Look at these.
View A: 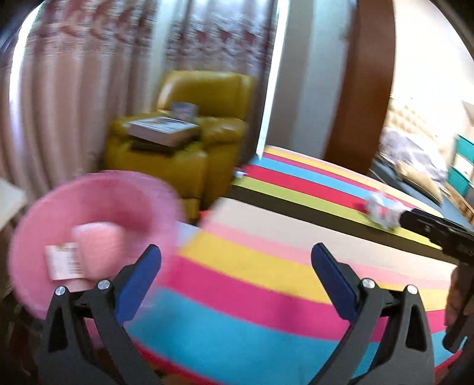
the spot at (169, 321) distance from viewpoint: 12.9 cm
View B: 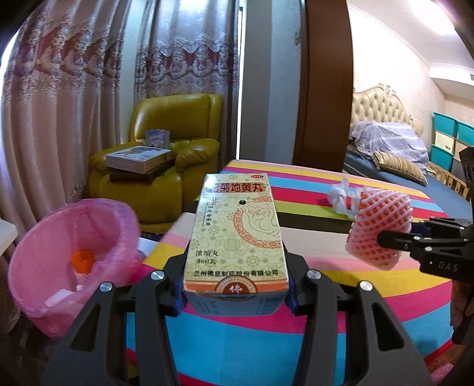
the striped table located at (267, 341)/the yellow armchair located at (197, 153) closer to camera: the striped table
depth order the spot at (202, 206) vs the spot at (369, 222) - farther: the spot at (369, 222)
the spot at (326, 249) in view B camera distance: 23.8 cm
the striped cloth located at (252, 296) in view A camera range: 16.5 cm
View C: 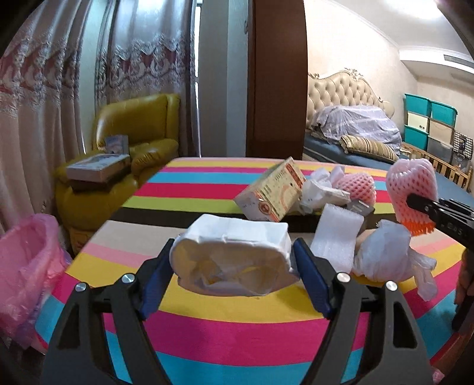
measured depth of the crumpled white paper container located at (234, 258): 8.4 cm
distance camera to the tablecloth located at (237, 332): 12.7 cm
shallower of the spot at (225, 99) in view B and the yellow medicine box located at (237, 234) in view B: the yellow medicine box located at (237, 234) in view B
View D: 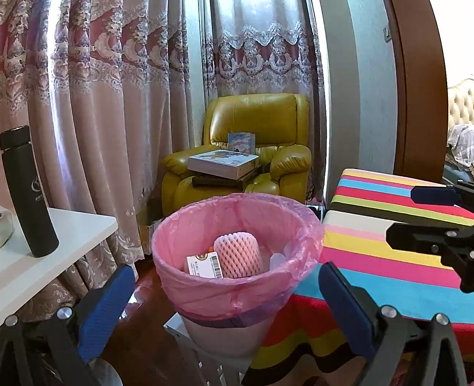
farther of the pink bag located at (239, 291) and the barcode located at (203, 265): the barcode
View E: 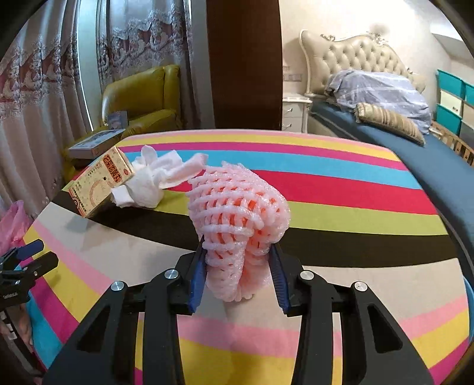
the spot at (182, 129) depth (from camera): 160.1 cm
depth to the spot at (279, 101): 63.5 cm
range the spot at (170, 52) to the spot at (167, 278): 189.9 cm
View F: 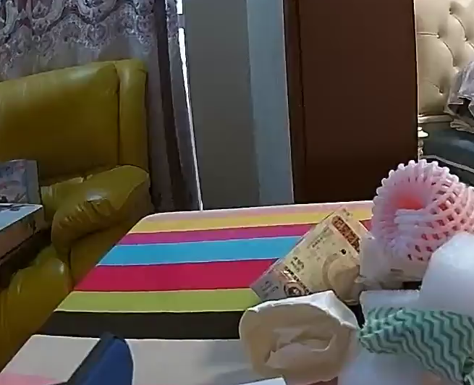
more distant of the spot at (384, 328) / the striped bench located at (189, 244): the striped bench located at (189, 244)
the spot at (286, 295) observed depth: 33.5 cm
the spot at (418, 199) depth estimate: 29.0 cm
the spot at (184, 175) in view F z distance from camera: 194.8 cm
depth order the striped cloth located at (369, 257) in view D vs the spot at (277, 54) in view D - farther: the spot at (277, 54) in view D
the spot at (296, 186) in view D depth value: 112.4 cm
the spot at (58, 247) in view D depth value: 31.6 cm
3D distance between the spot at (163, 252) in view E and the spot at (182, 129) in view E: 165.0 cm
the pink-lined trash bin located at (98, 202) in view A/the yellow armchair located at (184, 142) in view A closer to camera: the pink-lined trash bin
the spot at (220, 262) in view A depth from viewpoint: 19.7 cm
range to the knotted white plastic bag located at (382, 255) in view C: 14.2 cm
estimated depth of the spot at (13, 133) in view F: 156.0 cm
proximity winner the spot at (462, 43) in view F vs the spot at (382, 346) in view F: the spot at (382, 346) in view F
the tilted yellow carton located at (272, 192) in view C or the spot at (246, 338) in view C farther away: the tilted yellow carton located at (272, 192) in view C
